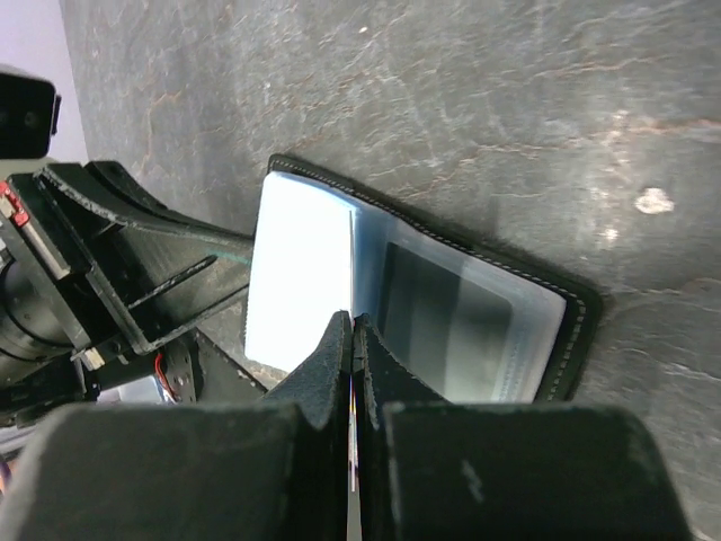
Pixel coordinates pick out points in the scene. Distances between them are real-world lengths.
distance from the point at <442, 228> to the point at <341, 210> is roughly 4.3 centimetres
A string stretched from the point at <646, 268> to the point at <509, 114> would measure 5.4 centimetres.
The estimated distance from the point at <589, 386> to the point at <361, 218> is 9.6 centimetres.
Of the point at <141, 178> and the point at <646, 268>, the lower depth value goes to the point at <646, 268>.
